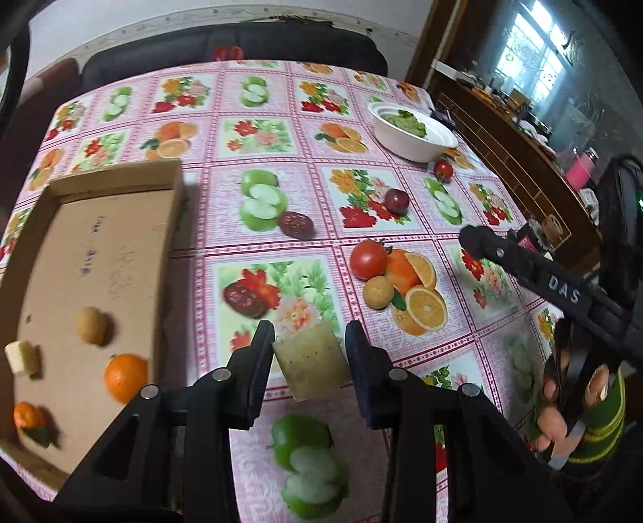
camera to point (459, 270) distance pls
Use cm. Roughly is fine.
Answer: Roughly 24 cm.
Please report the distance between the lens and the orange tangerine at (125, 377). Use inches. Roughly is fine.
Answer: Roughly 4 in.
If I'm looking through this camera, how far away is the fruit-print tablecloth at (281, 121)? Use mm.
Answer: Roughly 327 mm.
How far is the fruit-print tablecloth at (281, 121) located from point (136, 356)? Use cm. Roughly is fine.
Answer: Roughly 35 cm.
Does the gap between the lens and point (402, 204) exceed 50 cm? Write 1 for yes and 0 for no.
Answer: 0
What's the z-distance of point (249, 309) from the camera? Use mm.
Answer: Roughly 171 mm.
